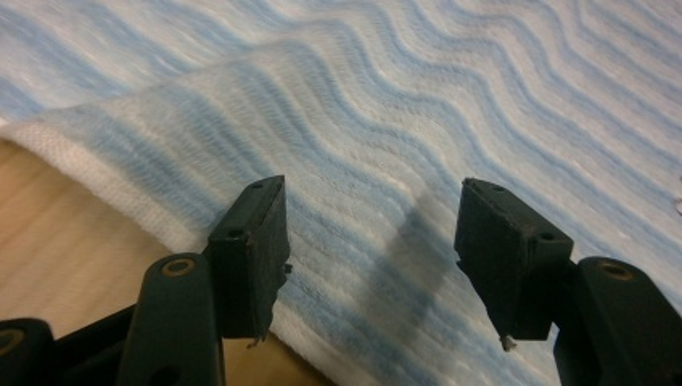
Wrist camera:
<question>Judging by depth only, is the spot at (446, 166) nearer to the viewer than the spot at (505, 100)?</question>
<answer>yes</answer>
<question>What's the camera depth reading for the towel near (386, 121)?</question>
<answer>roughly 0.129 meters</answer>
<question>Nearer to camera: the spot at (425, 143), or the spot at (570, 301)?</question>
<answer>the spot at (570, 301)</answer>
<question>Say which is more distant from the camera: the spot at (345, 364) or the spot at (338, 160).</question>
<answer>the spot at (338, 160)</answer>
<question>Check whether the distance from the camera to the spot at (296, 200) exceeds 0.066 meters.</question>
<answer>yes</answer>
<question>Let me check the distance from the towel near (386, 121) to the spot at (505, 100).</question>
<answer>roughly 0.071 meters</answer>
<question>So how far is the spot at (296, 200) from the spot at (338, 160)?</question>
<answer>roughly 0.021 meters</answer>
